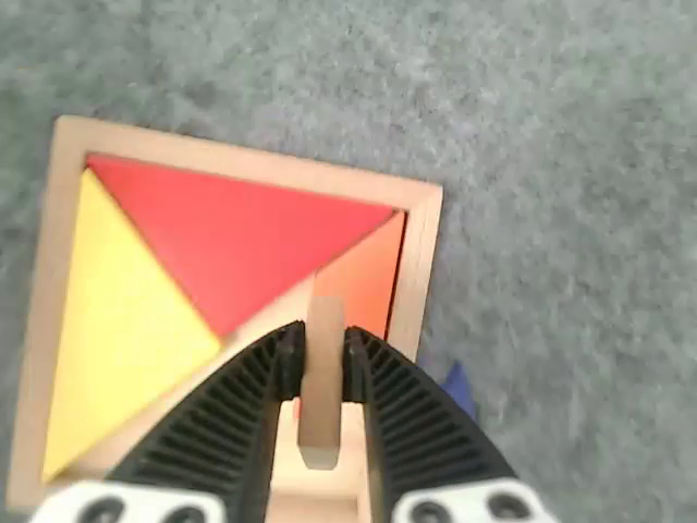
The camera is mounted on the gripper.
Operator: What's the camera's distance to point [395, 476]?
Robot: 84 millimeters
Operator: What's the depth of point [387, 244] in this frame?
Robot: 168 millimeters
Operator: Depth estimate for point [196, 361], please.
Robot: 161 millimeters
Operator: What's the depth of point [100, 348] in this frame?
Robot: 157 millimeters
